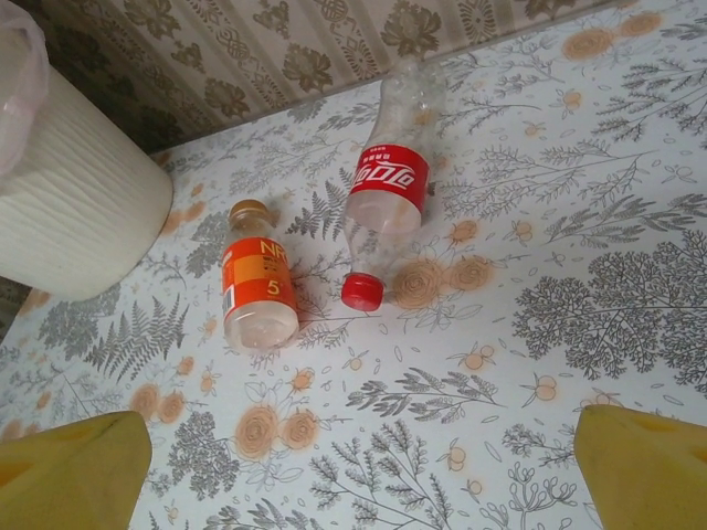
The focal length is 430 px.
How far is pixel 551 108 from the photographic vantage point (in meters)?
0.36

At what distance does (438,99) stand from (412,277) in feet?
0.61

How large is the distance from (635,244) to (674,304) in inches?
1.79

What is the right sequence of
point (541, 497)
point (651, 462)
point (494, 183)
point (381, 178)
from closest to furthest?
point (651, 462), point (541, 497), point (381, 178), point (494, 183)

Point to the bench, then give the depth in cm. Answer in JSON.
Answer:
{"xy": [530, 366], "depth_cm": 27.0}

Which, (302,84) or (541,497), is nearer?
(541,497)

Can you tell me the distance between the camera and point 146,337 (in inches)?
18.22

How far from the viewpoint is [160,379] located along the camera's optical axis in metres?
0.42

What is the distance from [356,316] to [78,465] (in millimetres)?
282

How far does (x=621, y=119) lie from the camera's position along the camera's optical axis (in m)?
0.33

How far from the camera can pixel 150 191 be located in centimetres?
54.7

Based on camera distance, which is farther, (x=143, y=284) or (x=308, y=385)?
(x=143, y=284)

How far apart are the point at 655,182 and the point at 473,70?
0.709 feet

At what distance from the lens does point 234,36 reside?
0.52 metres

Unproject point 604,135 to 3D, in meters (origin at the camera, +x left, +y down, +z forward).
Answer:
(-0.190, -0.099, 0.327)

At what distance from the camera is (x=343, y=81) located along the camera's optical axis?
0.55 meters

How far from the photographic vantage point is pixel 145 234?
0.54m

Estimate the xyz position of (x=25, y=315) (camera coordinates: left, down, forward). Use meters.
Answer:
(0.478, 0.073, 0.616)
